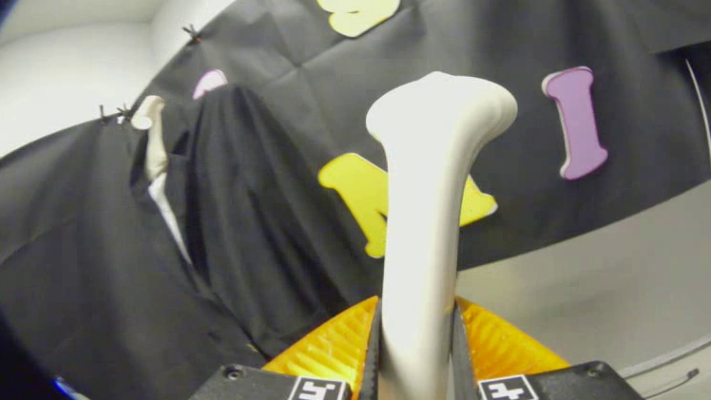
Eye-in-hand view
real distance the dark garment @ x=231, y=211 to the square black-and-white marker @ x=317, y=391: 32.3 centimetres
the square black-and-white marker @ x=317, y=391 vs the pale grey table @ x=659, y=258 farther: the pale grey table
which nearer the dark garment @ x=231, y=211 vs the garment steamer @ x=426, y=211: the garment steamer
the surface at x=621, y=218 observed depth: 53.3 centimetres
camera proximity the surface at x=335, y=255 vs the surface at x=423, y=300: the surface at x=423, y=300
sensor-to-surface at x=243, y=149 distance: 35.4 centimetres
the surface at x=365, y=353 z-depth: 9.7 centimetres
